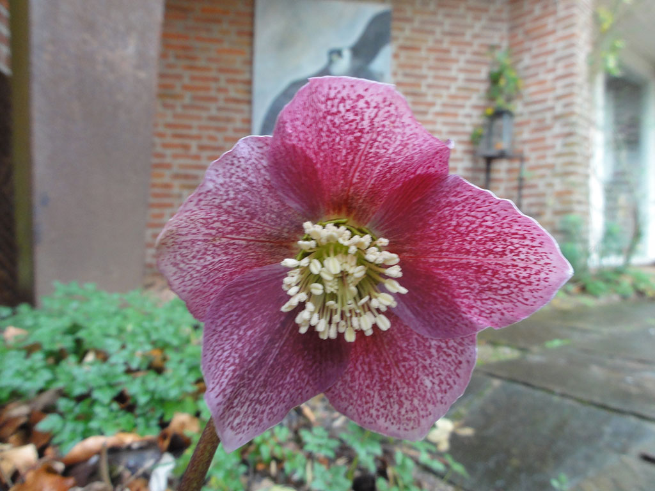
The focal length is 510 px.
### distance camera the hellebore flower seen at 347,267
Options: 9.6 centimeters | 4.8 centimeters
9.6 centimeters

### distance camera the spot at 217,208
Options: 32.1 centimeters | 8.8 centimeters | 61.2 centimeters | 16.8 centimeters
8.8 centimeters

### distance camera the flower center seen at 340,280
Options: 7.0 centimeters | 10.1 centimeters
10.1 centimeters

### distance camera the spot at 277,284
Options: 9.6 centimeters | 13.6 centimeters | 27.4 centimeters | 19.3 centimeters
9.6 centimeters

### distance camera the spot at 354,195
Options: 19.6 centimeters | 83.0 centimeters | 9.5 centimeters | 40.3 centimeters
9.5 centimeters

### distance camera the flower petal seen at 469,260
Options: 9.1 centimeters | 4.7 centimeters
9.1 centimeters

